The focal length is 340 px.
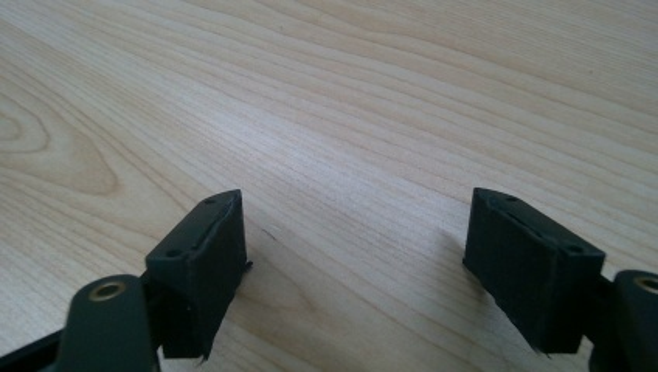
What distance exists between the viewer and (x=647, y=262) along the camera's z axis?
0.349ft

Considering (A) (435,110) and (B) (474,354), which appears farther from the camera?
(A) (435,110)

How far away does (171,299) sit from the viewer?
61mm

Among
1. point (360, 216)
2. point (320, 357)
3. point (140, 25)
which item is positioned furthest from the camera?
point (140, 25)

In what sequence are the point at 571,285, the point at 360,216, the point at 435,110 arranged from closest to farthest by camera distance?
the point at 571,285, the point at 360,216, the point at 435,110

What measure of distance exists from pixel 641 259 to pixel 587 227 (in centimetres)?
1.7

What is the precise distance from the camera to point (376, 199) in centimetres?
11.7

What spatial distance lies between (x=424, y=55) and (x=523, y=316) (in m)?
0.122

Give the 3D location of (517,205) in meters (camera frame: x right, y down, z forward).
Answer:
(0.044, 0.005, 0.078)

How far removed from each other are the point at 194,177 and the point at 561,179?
0.434 feet

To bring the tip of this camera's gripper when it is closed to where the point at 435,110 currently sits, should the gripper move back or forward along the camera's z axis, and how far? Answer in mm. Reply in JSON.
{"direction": "forward", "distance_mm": 25}

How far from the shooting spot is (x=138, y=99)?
0.139m

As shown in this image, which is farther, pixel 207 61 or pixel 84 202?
pixel 207 61

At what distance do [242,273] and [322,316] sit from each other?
0.088ft

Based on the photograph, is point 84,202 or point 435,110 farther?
point 435,110

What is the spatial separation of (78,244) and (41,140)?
52 millimetres

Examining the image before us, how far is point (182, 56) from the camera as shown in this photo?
15.3 centimetres

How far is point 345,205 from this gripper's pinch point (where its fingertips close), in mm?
4

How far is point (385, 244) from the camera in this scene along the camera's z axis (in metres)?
0.109

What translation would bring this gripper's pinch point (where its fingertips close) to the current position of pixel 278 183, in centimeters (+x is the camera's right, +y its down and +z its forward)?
(-2.6, -0.7, 0.7)

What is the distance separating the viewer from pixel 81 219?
0.112 metres

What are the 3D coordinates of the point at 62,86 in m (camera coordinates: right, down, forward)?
(-0.114, -0.043, 0.143)

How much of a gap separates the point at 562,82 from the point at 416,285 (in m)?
0.115

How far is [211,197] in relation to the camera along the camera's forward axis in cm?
8.4

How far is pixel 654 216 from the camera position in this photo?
0.114 m

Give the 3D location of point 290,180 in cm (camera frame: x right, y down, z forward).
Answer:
(-1.3, -0.2, 12.0)

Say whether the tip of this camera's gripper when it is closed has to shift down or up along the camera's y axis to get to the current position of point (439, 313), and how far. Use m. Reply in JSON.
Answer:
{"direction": "down", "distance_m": 0.031}
